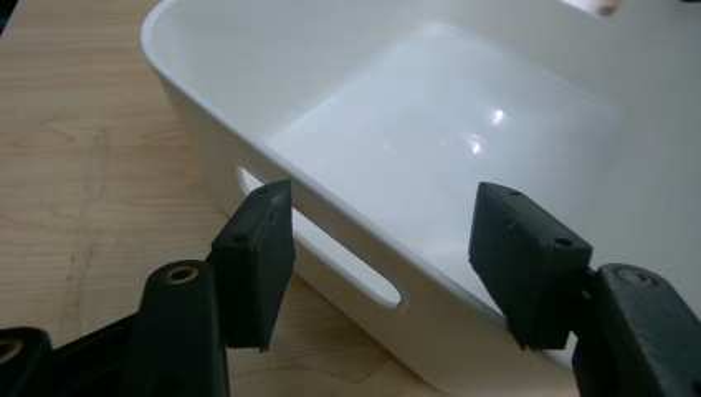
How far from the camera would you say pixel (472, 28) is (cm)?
31.1 cm
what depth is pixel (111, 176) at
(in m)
0.204 m
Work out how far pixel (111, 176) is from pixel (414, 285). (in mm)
194 mm
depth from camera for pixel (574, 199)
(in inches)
8.8 in
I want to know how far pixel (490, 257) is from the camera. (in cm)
9.0 cm
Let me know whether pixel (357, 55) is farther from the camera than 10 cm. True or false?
True
